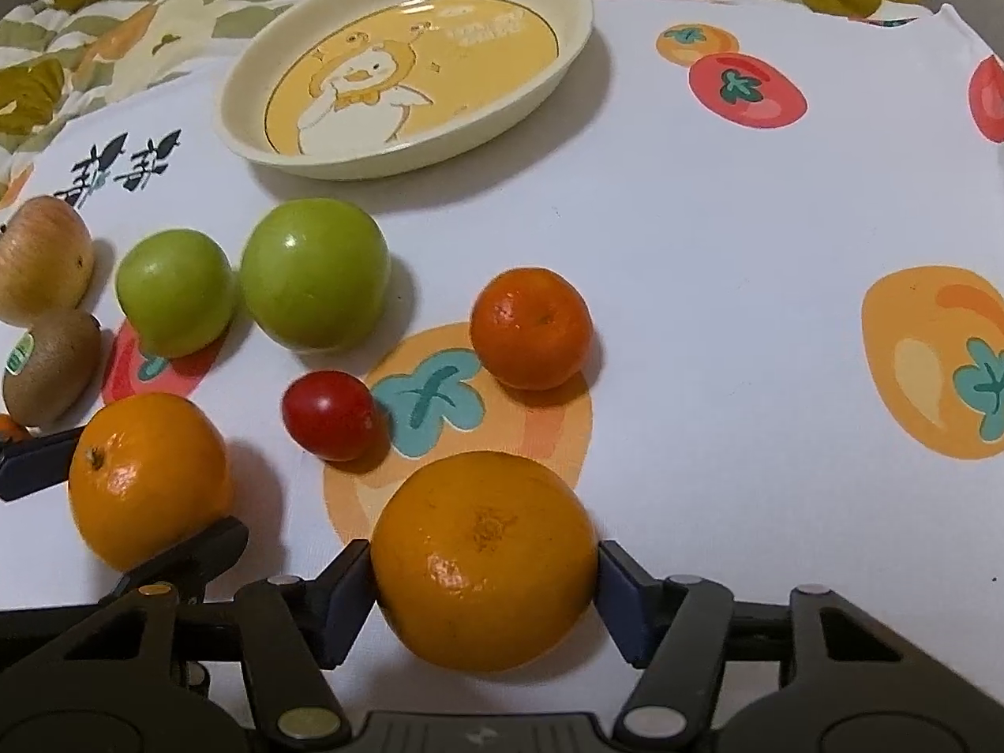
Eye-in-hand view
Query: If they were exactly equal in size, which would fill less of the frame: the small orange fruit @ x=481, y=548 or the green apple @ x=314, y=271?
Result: the green apple
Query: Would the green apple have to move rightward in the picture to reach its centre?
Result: yes
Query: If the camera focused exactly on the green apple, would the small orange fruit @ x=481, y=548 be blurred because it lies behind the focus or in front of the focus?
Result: in front of the focus
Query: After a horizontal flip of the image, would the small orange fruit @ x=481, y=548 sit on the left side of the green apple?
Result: yes
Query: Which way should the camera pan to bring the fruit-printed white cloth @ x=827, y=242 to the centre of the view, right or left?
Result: right
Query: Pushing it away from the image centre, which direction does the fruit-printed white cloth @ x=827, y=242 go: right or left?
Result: right
